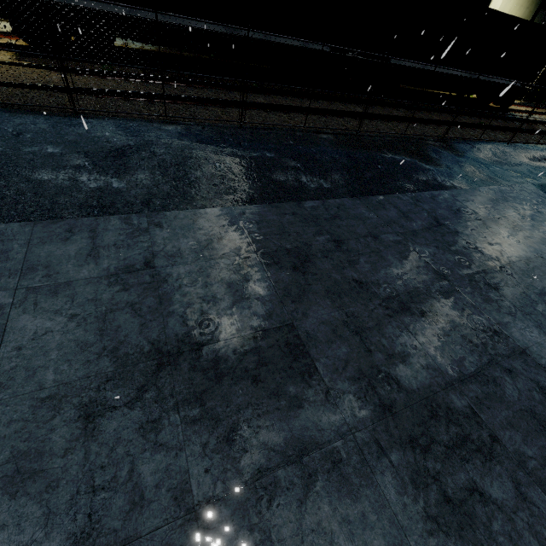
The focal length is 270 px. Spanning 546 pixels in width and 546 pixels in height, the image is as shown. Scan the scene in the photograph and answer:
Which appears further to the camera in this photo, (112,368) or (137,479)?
(112,368)

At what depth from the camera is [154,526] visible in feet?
6.04

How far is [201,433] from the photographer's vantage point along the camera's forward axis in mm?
2270

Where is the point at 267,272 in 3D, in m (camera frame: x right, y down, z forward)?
(-0.08, -0.01, 3.74)

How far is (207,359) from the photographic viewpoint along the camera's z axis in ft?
8.95

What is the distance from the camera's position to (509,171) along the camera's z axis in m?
10.5

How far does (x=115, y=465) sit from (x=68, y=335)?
1.32m

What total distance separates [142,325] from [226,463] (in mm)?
1560

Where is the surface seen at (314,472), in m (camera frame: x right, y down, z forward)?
(0.34, 1.61, 2.21)

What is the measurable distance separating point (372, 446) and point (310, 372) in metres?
0.81

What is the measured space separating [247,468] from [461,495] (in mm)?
1797

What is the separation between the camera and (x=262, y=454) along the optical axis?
7.34 feet

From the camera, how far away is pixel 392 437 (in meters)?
2.50

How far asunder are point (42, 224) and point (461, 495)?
18.0 feet

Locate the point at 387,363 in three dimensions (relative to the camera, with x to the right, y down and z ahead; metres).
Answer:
(1.28, 1.01, 3.04)

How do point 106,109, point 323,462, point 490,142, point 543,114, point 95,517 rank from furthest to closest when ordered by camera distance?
point 543,114 > point 490,142 > point 106,109 > point 323,462 > point 95,517

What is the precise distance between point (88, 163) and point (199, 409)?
548cm

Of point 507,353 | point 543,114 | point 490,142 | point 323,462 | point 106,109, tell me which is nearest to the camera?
point 323,462

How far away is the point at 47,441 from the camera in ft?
6.78

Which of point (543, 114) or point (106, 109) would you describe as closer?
point (106, 109)

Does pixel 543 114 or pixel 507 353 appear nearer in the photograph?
pixel 507 353

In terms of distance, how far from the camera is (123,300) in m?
3.05

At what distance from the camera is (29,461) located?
197 cm
